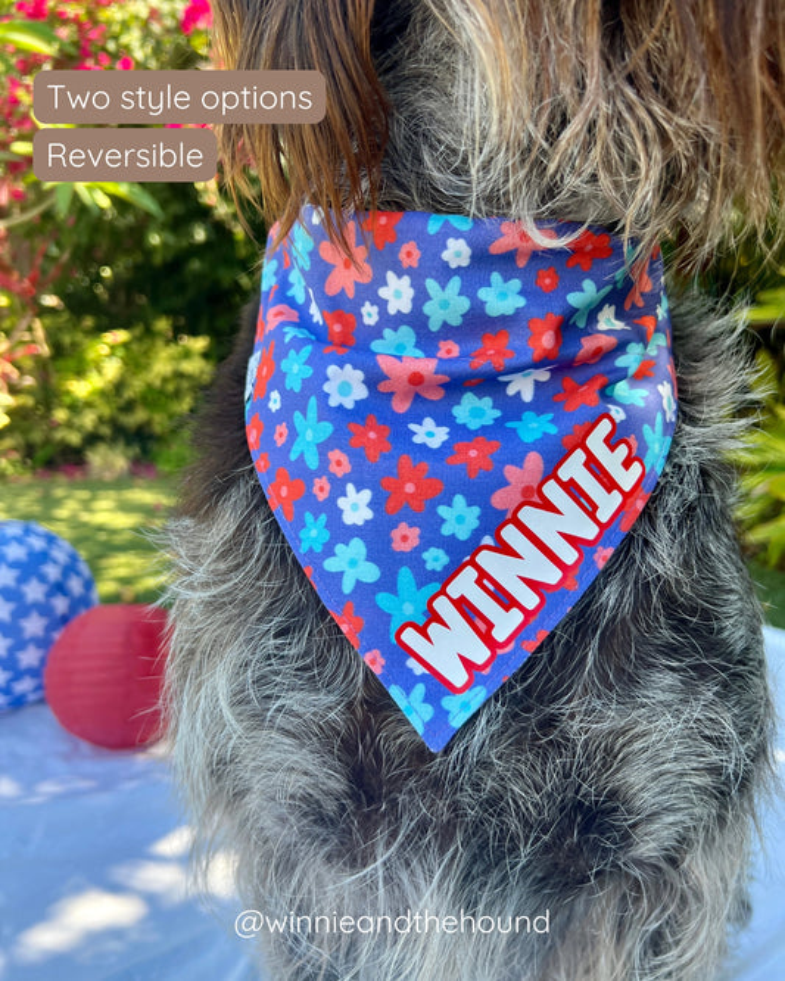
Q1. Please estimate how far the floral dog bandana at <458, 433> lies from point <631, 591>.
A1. 12.6 cm.

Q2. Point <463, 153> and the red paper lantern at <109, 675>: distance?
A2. 69.2 cm.

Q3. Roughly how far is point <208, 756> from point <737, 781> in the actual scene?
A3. 30.3 cm.

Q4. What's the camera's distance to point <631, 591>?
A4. 77.2 cm.

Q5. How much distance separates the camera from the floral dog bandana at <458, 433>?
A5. 77.2 cm.

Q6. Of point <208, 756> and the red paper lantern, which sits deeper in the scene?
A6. The red paper lantern.

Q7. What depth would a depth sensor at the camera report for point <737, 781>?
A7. 80.2 cm.

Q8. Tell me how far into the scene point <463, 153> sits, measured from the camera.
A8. 74.8 cm.

